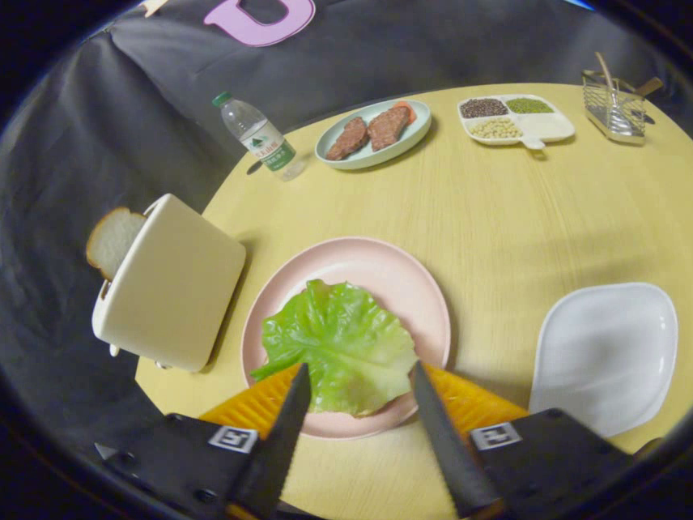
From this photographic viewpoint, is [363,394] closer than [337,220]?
Yes

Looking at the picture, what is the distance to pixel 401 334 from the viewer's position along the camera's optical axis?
0.19m

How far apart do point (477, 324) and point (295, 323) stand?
0.16 m

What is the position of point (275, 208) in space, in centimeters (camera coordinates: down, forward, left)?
(-10.0, 43.6, 12.2)

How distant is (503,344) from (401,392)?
0.09 metres

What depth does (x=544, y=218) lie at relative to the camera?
0.20 meters

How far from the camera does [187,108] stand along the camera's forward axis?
0.61 meters

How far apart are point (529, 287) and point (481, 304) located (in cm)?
4.7

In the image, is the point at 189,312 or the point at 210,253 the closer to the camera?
the point at 189,312

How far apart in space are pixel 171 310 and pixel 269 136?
342 millimetres

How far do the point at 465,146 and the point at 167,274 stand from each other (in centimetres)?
43.3

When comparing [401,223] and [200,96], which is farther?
[200,96]

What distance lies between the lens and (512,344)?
0.17m

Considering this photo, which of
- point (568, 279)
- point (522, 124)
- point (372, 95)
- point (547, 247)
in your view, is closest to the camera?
point (568, 279)

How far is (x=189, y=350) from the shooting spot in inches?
11.21

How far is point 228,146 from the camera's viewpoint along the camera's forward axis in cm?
76.8

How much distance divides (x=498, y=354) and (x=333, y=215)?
10.78 inches

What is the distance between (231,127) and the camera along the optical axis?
1.190 ft

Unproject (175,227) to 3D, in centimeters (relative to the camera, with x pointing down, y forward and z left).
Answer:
(-4.7, 27.8, 21.3)

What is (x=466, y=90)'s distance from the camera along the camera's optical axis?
41.0 cm

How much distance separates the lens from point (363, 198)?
0.34 metres

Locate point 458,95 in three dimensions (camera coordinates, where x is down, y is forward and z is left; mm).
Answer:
(-392, 408, -220)

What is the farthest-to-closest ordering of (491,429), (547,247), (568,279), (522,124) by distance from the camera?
(522,124) > (547,247) > (568,279) > (491,429)
